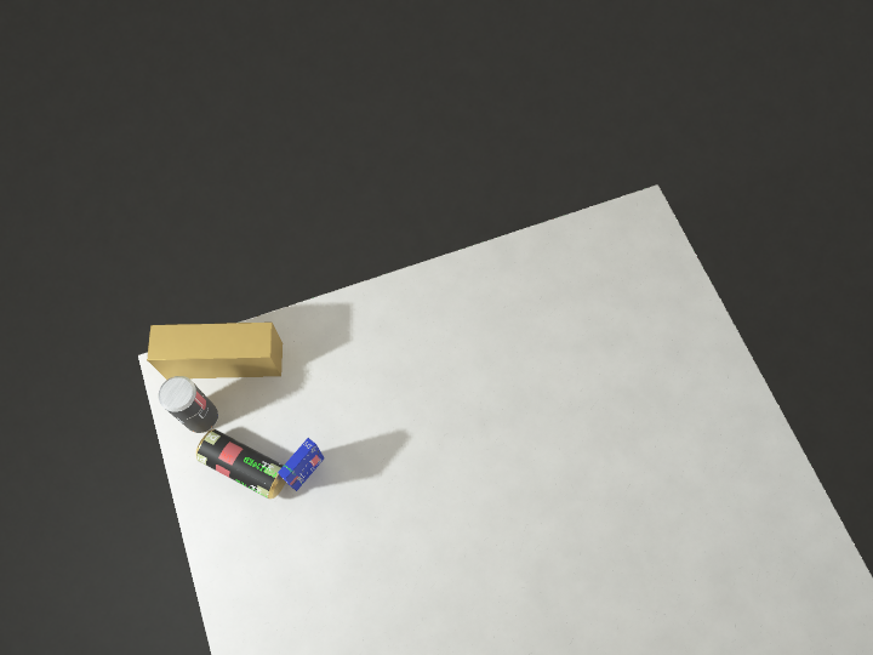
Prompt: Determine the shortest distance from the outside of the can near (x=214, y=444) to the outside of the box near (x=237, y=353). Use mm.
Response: 91 mm

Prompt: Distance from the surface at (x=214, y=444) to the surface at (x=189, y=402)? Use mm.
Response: 92 mm

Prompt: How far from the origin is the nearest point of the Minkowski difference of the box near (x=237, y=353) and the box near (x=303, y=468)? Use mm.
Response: 138 mm

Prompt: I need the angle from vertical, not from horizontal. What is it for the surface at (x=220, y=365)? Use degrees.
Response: 0 deg

